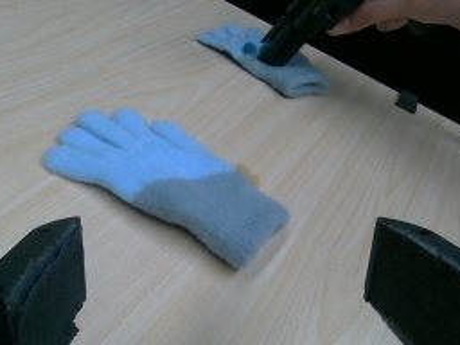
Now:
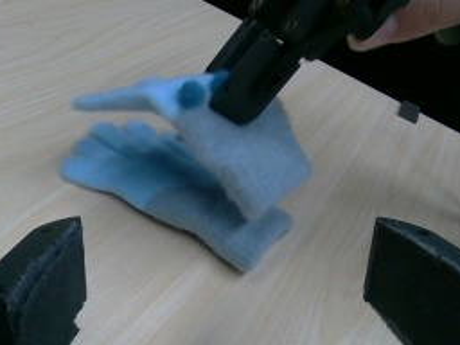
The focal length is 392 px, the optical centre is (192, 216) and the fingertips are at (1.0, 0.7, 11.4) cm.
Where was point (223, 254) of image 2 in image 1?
[216, 249]
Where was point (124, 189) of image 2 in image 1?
[112, 181]
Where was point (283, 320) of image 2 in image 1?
[278, 319]
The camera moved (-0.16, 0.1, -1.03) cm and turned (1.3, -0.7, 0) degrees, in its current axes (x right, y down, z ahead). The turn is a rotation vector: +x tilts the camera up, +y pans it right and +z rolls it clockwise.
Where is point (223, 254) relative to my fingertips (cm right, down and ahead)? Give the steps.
In image 1: (216, 249)
Lens distortion: small
Without the rotation = (216, 249) rotated by (-1.3, 0.7, 0) degrees = (221, 258)
Disparity in y = 258 - 254 = 4 px, too small to triangulate
Depth by eye ≈ 19.9 cm
Right of the camera = (x - centre x) × depth / focal length = (223 - 192) × 19.9 / 392 = 1.6 cm
Down from the camera = (y - centre y) × depth / focal length = (254 - 216) × 19.9 / 392 = 1.9 cm
Offset = (right, down, depth) - fingertips = (1.6, 1.9, 19.9) - (1.0, 0.7, 11.4) = (0.6, 1.2, 8.5) cm
Would the fingertips close on that exact spot? no
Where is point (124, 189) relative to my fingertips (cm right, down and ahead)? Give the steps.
In image 1: (112, 181)
Lens distortion: small
Without the rotation = (112, 181) rotated by (-1.3, 0.7, 0) degrees = (117, 190)
Disparity in x = 117 - 124 = -7 px, too small to triangulate
Depth by eye ≈ 21.5 cm
Right of the camera = (x - centre x) × depth / focal length = (124 - 192) × 21.5 / 392 = -3.7 cm
Down from the camera = (y - centre y) × depth / focal length = (189 - 216) × 21.5 / 392 = -1.5 cm
Offset = (right, down, depth) - fingertips = (-3.7, -1.5, 21.5) - (1.0, 0.7, 11.4) = (-4.7, -2.2, 10.1) cm
Would the fingertips close on that exact spot? no
